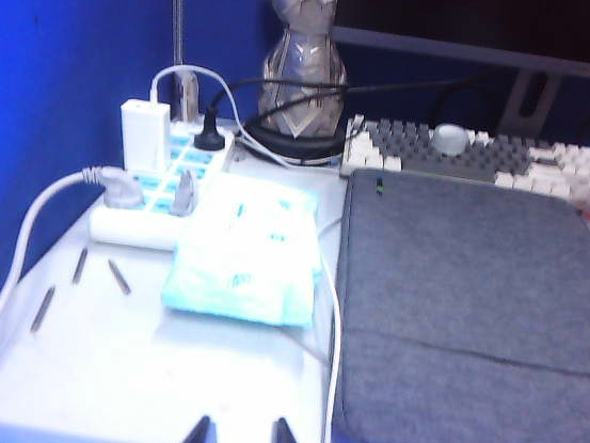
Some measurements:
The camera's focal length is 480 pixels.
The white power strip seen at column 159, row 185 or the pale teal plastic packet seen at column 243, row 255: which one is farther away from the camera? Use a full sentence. Depth comparison of the white power strip seen at column 159, row 185 and the pale teal plastic packet seen at column 243, row 255: the farther is the white power strip.
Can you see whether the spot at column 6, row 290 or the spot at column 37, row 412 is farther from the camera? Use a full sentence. Of the spot at column 6, row 290 and the spot at column 37, row 412, the more distant from the viewpoint is the spot at column 6, row 290.
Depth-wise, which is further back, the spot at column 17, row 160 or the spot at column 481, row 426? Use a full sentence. Measured from the camera, the farther of the spot at column 17, row 160 and the spot at column 481, row 426 is the spot at column 17, row 160.
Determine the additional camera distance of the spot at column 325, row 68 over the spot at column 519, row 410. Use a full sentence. The spot at column 325, row 68 sits deeper in the scene than the spot at column 519, row 410, by 13.0 in.
